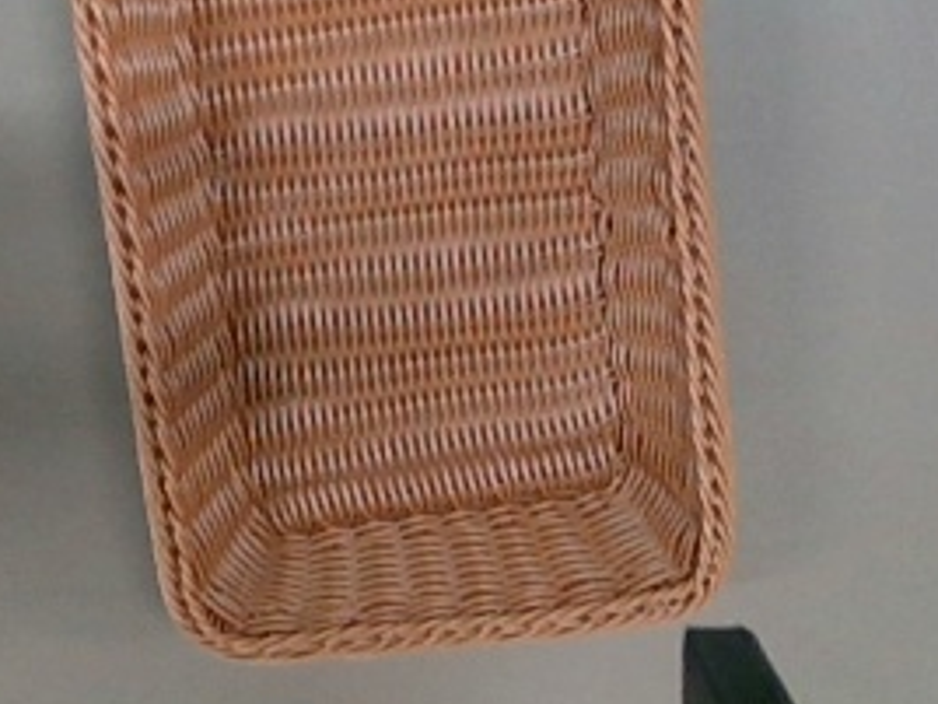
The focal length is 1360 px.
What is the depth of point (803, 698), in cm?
63.4
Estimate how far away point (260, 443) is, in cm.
62.5
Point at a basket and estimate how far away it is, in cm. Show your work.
Location: (393, 68)
Endpoints: (118, 278), (708, 202)
Size in the image = √((708 − 118)² + (278 − 202)²) = 595 px
Actual size ≈ 23.9 cm
Distance = focal length × actual size ÷ size in the image = 1360 × 23.9 ÷ 595 = 54.6 cm
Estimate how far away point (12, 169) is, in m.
0.610
